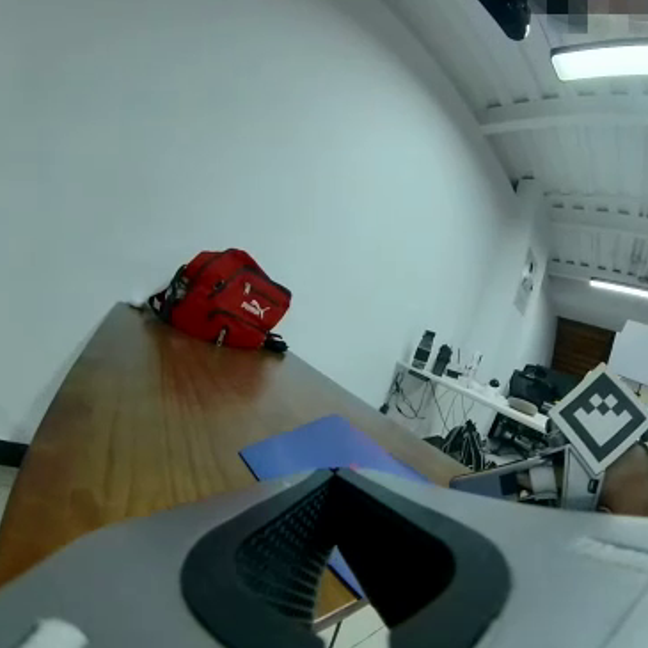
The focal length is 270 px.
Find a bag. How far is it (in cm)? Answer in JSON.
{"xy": [221, 297], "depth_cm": 74.3}
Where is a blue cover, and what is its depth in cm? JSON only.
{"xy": [327, 442], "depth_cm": 39.1}
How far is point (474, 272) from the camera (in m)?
2.00
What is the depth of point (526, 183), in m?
2.09
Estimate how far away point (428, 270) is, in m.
1.63
